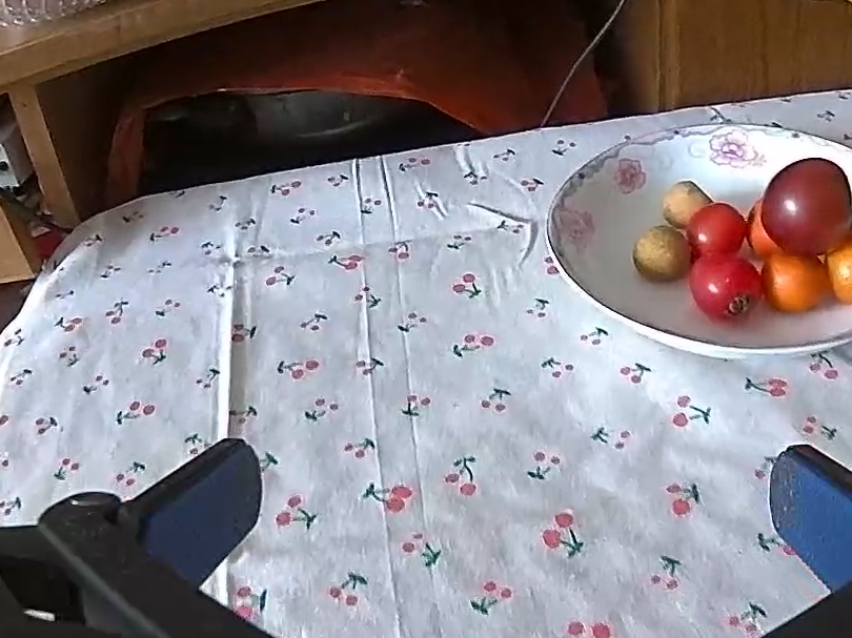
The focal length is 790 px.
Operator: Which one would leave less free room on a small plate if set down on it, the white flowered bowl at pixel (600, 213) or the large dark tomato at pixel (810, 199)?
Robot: the white flowered bowl
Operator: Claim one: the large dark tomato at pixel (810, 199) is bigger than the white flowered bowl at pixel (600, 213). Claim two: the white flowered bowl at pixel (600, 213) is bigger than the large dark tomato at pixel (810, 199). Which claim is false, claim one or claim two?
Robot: claim one
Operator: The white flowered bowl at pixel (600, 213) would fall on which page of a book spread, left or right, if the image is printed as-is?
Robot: right
